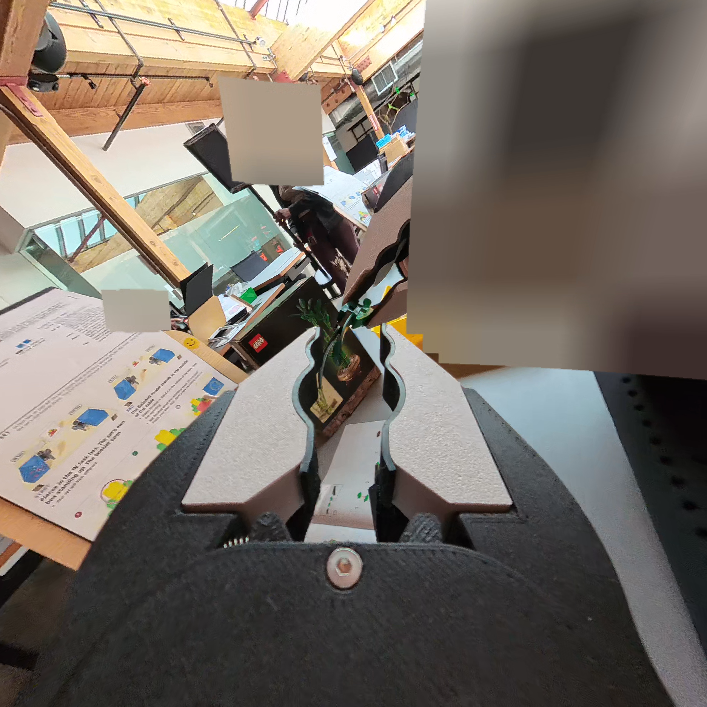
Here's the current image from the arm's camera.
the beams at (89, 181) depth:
2.56 meters
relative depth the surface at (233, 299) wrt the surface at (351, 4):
-2.19 meters
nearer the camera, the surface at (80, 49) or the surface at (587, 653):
the surface at (587, 653)
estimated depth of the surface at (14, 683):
1.66 meters
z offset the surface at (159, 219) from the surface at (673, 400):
4.17 meters
